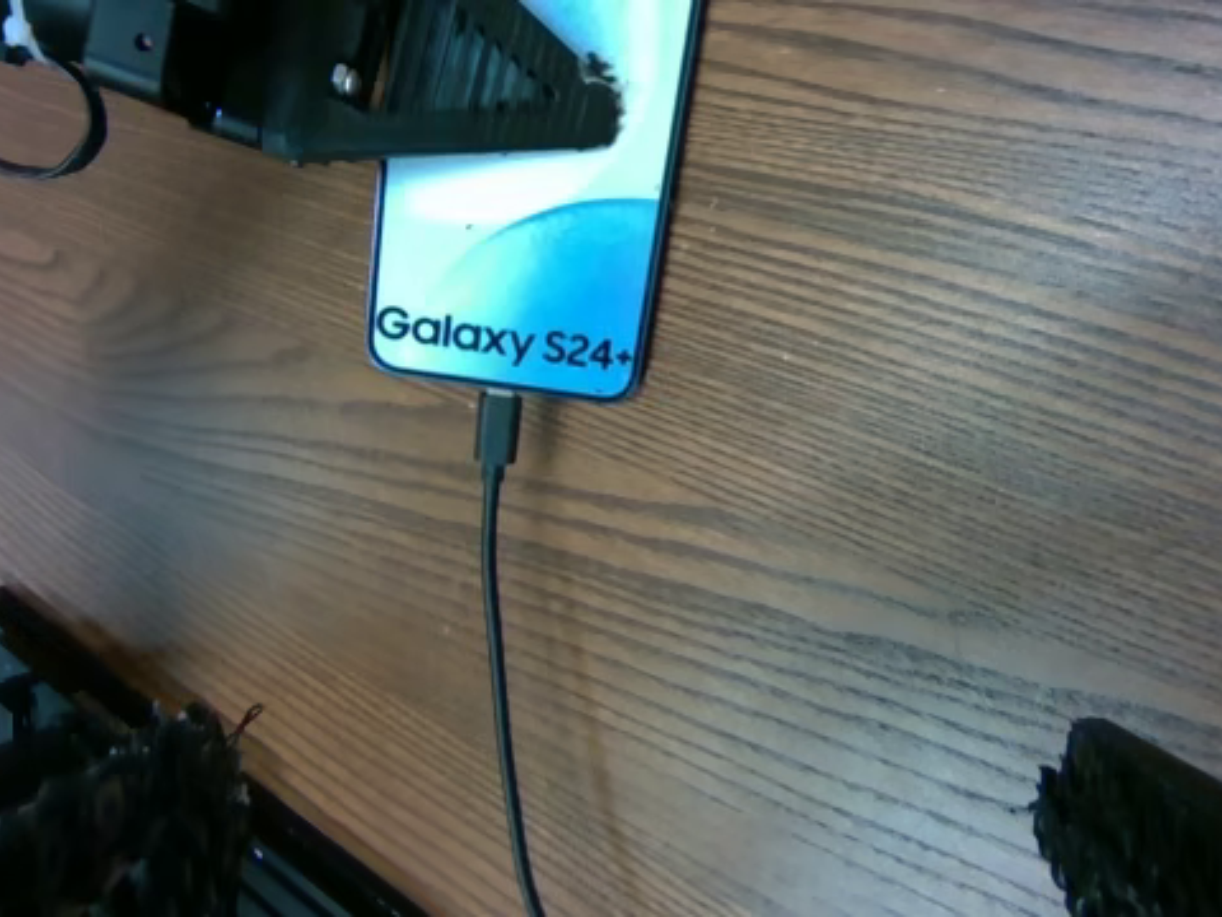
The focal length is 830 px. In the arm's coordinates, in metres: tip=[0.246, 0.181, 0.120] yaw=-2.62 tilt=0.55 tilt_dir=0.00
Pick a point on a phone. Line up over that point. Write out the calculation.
Phone: at (525, 233)
Going straight down, the gripper lands at: (910, 518)
Gap right in the picture ≈ -0.106 m
Gap up in the picture ≈ 0.074 m
Picture right, in the arm's axes = (cos(yaw), sin(yaw)) = (cos(-2.62), sin(-2.62)) = (-0.867, -0.498)
Picture up, in the arm's axes = (-sin(yaw), cos(yaw)) = (0.498, -0.867)
Move = gap right × picture right + gap up × picture up = -0.106 × (-0.867, -0.498) + 0.074 × (0.498, -0.867) = (0.129, -0.011) m
Goal = tip + move = (0.246, 0.181) + (0.129, -0.011) = (0.375, 0.170) m
Length of the move = √(0.129² + (-0.011)²) = 0.129 m
Lined up to begin with (within 0.02 m)? 0.129 ≥ 0.02, so no
